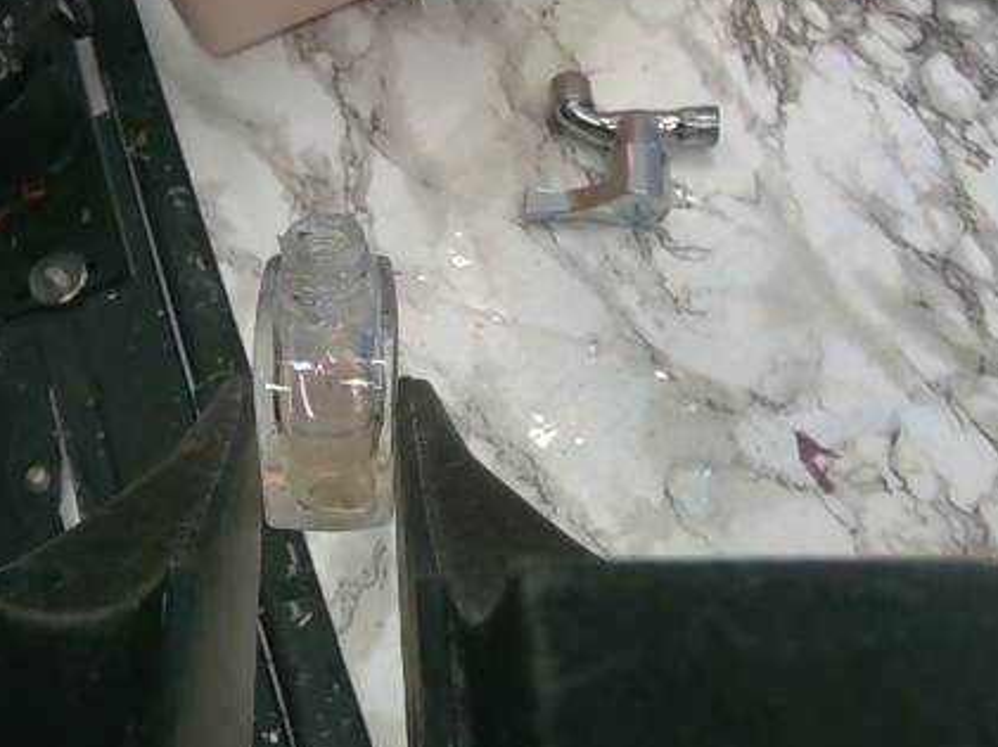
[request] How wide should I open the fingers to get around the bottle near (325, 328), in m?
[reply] 0.020 m.
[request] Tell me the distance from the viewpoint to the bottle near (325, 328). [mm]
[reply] 130 mm.
